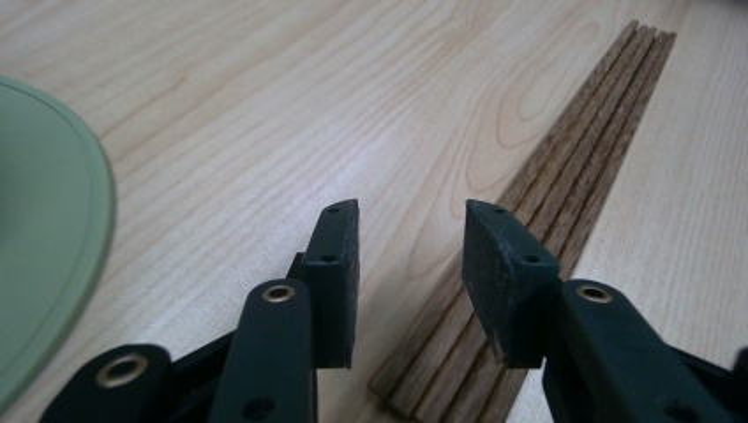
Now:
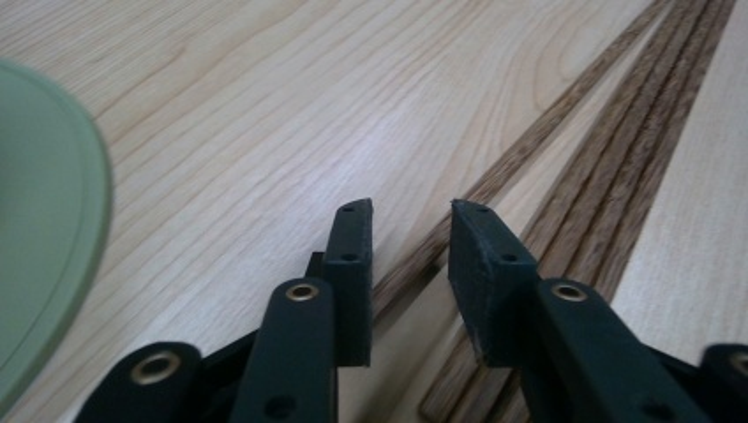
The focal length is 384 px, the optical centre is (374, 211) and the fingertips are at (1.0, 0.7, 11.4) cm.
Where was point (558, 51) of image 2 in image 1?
[518, 95]
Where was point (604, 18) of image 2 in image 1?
[558, 67]
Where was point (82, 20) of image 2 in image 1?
[89, 47]
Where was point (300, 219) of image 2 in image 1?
[288, 235]
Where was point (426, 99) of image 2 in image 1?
[402, 132]
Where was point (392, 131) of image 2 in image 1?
[371, 159]
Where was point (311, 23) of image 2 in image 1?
[302, 59]
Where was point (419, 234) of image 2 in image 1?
[393, 251]
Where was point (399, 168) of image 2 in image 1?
[377, 192]
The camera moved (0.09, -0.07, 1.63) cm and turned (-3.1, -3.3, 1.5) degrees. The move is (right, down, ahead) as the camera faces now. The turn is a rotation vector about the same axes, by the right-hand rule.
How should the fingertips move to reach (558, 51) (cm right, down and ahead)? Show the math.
Match in image 1: (518, 95)
Lens distortion: small
Corrected for the turn = (518, 95) rotated by (3.1, 3.3, -1.5) degrees = (543, 65)
Disparity in x = 543 - 558 = -15 px
Pixels from centre = 543 - 374 = 169 px
Depth = (focal length * move right - pixels from centre * move ahead) / disparity = (384 * 0.09 - 169 * 1.63) / (-15) = (34.56 - 275.47) / (-15) = -240.91 / (-15) = 16.1 cm
Right of the camera = (x - centre x) * depth / focal length = (558 - 374) * 16.1 / 384 = 7.7 cm
Down from the camera = (y - centre y) * depth / focal length = (51 - 211) * 16.1 / 384 = -6.7 cm
From the fingertips = (right, down, depth) - fingertips = (7.7, -6.7, 16.1) - (1.0, 0.7, 11.4) = (6.7, -7.4, 4.7) cm
Between the fingers? no
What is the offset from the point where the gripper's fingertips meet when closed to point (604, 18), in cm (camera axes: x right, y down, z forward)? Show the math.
Match in image 1: (558, 67)
Lens distortion: small
Corrected for the turn = (558, 67) rotated by (3.1, 3.3, -1.5) degrees = (586, 33)
Disparity in x = 586 - 604 = -18 px
Pixels from centre = 586 - 374 = 212 px
Depth = (focal length * move right - pixels from centre * move ahead) / disparity = (384 * 0.09 - 212 * 1.63) / (-18) = (34.56 - 345.56) / (-18) = -311 / (-18) = 17.3 cm
Right of the camera ~ 10.5 cm
Down from the camera ~ -8.8 cm
From the fingertips = (right, down, depth) - fingertips = (10.5, -8.8, 17.3) - (1.0, 0.7, 11.4) = (9.5, -9.5, 5.9) cm
Between the fingers? no
